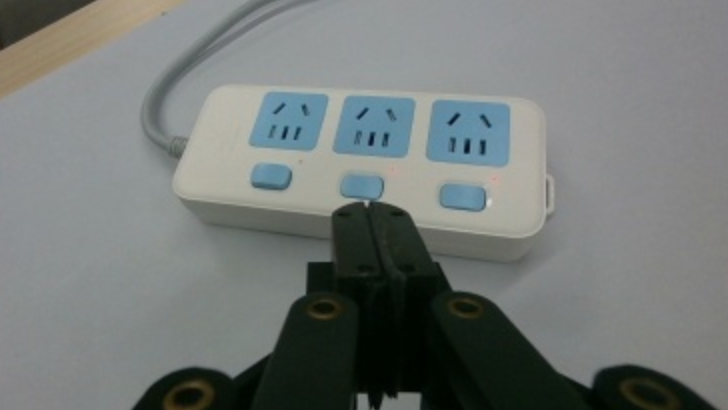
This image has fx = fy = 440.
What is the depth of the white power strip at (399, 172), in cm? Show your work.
True span ~ 16.6 cm
Opposite edges: (183, 159), (551, 182)
Apparent span = sqrt((551 - 183)**2 + (182 - 159)**2) = 369 px
Distance from the camera = focal length * true span / apparent span = 440 * 16.6 / 369 = 19.8 cm
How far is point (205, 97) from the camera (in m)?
0.272
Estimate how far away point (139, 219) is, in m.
0.237
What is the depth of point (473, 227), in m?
0.172
